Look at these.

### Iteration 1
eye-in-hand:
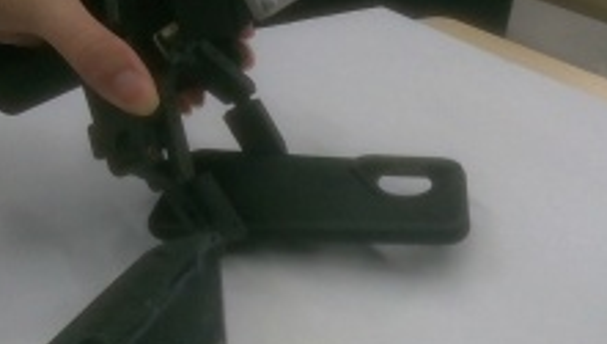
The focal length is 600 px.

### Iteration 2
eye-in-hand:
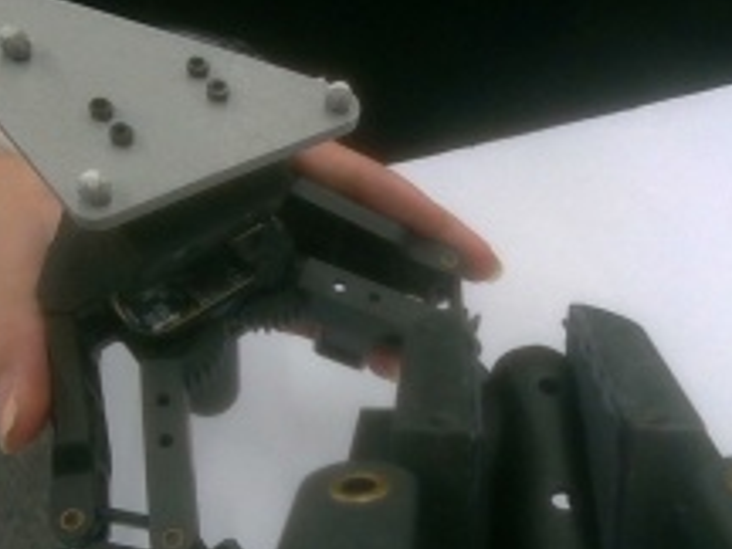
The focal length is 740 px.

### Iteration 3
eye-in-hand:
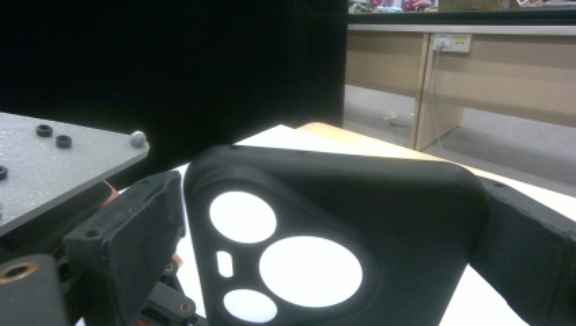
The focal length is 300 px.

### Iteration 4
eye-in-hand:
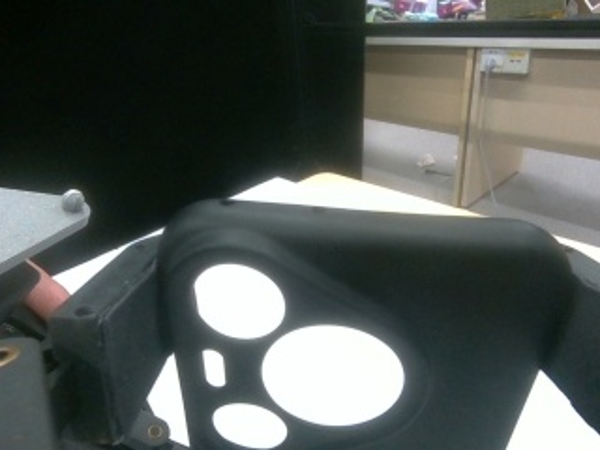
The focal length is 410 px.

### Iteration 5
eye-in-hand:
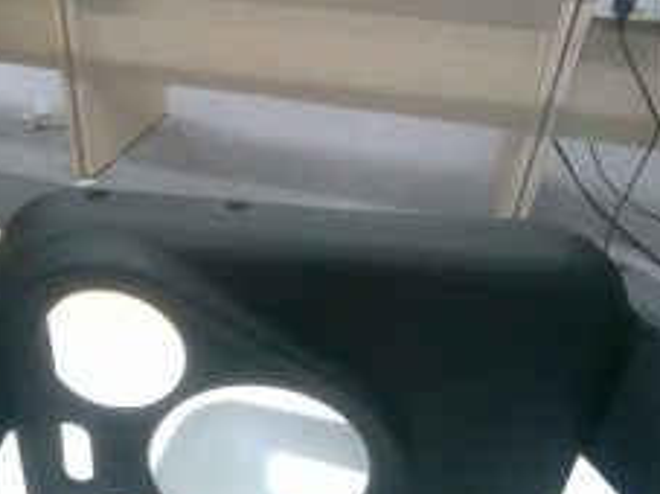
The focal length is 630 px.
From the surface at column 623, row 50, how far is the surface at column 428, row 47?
about 15.2 in

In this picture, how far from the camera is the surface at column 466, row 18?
about 56.5 in

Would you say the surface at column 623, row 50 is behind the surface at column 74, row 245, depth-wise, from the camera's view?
yes

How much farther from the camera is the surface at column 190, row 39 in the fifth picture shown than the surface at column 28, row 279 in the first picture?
48.2 in

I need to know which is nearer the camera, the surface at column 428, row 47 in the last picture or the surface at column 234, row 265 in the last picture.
the surface at column 234, row 265 in the last picture

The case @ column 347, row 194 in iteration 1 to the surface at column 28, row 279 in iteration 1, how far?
about 6.4 in

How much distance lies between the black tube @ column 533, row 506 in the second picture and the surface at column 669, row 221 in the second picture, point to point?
about 14.5 in

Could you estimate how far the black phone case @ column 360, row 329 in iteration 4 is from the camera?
about 3.1 in

